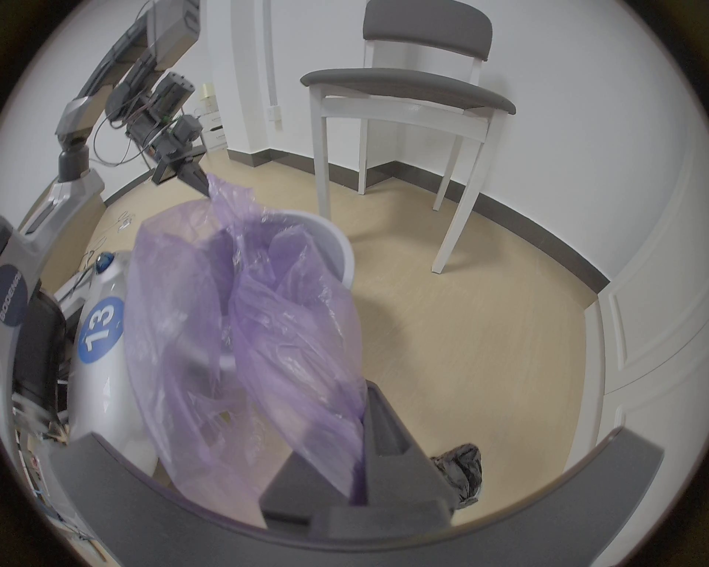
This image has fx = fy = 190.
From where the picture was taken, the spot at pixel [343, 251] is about 0.209 metres away.
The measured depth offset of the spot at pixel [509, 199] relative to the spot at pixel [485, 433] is 0.357 metres.
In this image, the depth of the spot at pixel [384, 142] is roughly 0.742 metres.
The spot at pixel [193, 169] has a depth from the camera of 0.212 metres.
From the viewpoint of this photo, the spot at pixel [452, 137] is 0.627 metres away.
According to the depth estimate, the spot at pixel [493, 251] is 0.594 metres from the camera.
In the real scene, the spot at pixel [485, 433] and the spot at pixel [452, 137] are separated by 0.992 metres, point to point.
